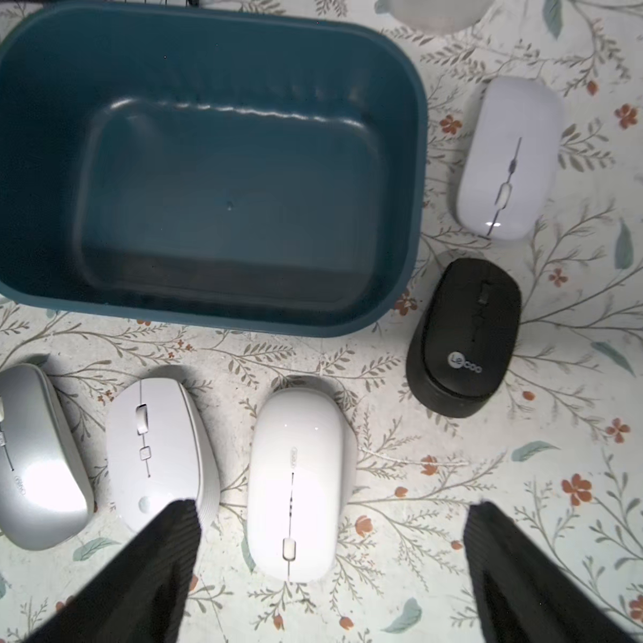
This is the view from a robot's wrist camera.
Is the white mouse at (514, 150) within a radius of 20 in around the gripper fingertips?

yes

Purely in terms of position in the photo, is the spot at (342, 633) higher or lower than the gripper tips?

lower

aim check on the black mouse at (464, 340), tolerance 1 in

no

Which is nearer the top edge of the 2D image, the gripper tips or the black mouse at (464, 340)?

the black mouse at (464, 340)

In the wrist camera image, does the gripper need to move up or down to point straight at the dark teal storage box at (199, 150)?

up

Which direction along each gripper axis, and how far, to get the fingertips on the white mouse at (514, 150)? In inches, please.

right: 4.5, up: 2.9, forward: 7.8

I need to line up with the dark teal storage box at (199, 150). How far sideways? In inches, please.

left: 3.9

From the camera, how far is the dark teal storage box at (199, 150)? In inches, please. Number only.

10.1

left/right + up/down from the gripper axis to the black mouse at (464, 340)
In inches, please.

right: 3.0, down: 1.0

